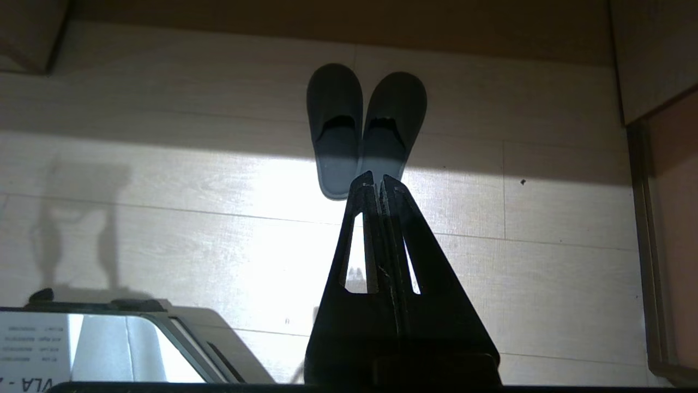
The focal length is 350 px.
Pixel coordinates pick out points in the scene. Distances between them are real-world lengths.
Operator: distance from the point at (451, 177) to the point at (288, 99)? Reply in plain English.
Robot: About 35.4 centimeters.
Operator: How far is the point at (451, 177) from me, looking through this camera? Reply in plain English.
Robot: It's 67.2 centimeters away.
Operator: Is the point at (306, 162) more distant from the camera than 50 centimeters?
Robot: yep
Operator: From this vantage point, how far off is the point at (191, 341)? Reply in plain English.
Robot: Maybe 40.1 centimeters.
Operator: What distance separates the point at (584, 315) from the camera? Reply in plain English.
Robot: Roughly 61.2 centimeters.
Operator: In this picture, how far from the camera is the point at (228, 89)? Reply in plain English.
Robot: About 70.9 centimeters.
